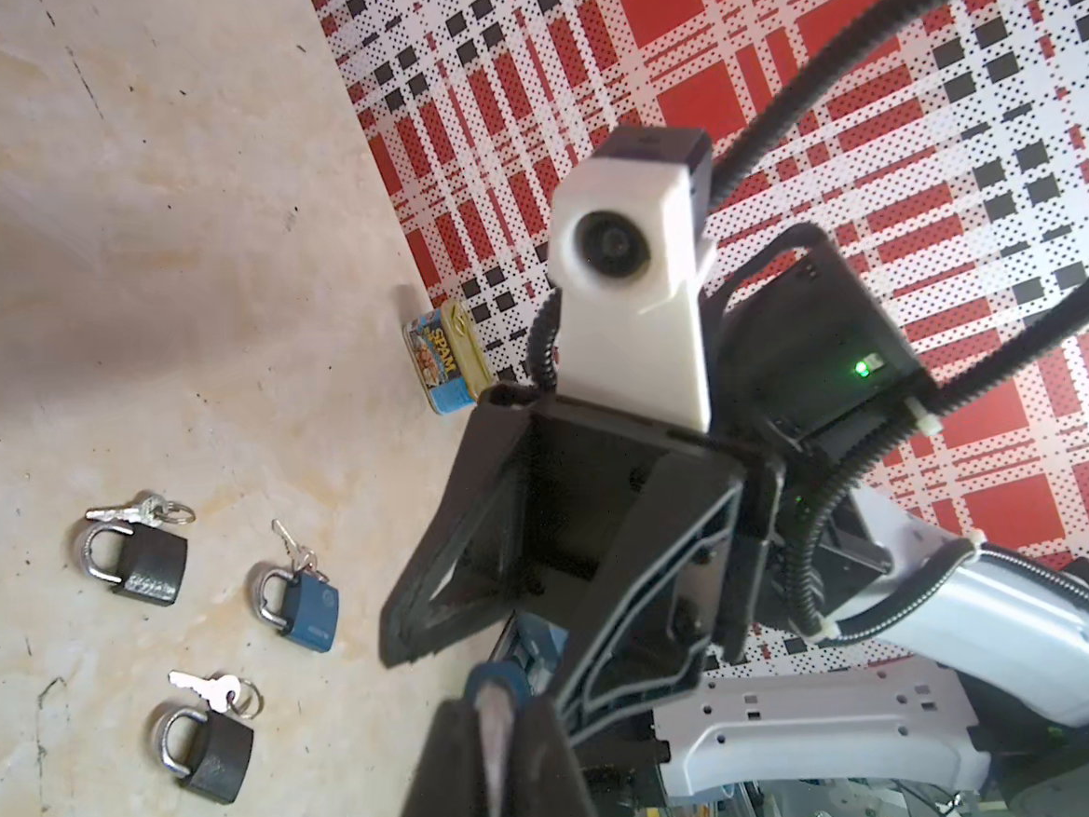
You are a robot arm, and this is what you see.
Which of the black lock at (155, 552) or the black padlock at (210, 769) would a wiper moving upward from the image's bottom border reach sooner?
the black padlock
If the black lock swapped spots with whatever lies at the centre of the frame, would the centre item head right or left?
left
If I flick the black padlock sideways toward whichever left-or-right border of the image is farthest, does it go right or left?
right
